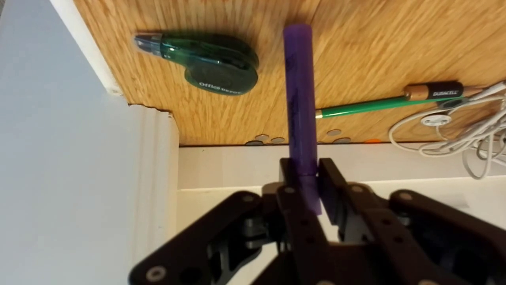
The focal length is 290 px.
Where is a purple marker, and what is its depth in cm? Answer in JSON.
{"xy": [297, 33], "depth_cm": 17.3}
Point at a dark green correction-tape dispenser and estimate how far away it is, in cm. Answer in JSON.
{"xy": [218, 58], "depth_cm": 18.6}
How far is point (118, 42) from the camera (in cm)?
19.6
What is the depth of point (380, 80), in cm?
25.5
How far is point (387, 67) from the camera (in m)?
0.237
